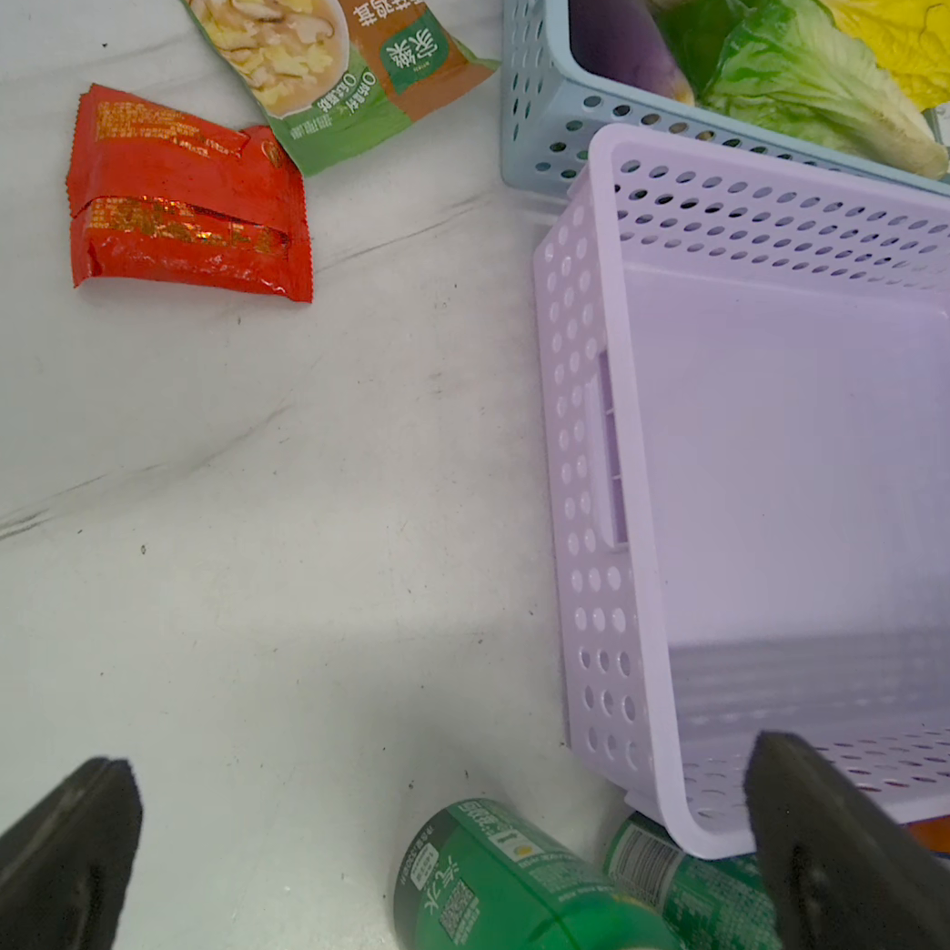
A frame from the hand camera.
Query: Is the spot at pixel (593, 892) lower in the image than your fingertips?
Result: Yes.
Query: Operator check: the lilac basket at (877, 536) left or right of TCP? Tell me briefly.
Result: Going by the photo, right.
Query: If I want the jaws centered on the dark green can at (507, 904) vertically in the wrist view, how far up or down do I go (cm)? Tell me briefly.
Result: The dark green can at (507, 904) is 10.8cm down.
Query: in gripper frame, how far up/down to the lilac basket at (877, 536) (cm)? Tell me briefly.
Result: The gripper should go 12.2cm down.
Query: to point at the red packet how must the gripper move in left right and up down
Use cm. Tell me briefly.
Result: The offset is 8.8cm to the left and 5.5cm up.
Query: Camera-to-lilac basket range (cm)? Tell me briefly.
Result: Somewhere near 35.3cm.
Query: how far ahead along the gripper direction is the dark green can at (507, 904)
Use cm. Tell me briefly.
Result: Estimated 3.9cm.
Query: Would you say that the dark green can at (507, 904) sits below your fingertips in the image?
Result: Yes.
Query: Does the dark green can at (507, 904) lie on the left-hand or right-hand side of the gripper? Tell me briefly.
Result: Hmm, right.
